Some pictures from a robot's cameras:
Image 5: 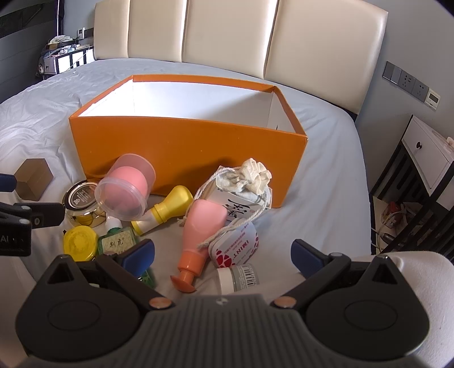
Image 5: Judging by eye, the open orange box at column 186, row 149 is 9.1 in from the camera.
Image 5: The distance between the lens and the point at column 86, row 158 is 9.8 in.
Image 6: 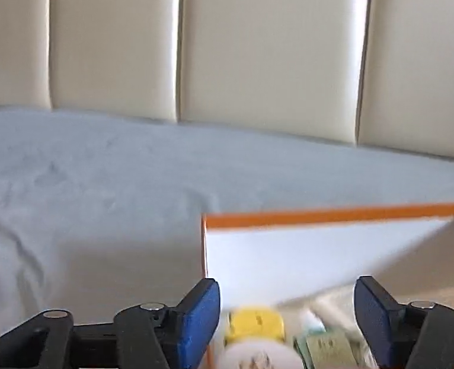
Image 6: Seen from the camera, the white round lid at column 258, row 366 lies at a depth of 12.8 in.
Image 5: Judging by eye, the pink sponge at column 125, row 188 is 8.3 in from the camera.
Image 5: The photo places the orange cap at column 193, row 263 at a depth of 8.1 in.
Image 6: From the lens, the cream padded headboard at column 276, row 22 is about 37.6 in away.
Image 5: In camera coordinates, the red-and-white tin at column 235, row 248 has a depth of 8.4 in.
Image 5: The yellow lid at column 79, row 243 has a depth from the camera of 7.8 in.
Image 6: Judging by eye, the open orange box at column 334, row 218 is 15.8 in from the camera.
